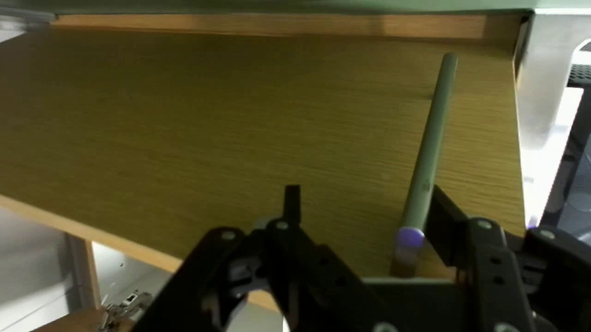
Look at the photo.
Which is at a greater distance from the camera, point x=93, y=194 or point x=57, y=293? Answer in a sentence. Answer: That's point x=57, y=293.
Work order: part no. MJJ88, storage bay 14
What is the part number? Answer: The part number is MJJ88.
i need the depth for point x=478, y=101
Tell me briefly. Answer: Approximately 9.9 inches.
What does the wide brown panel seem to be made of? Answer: It seems to be made of wood.
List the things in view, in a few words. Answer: Black gripper, green rod, brown wooden panel, metal parts
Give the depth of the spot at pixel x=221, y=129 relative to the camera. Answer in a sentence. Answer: Its depth is about 9.8 inches.
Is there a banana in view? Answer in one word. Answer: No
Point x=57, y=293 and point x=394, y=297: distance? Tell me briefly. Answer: About 39.1 inches, straight-line.
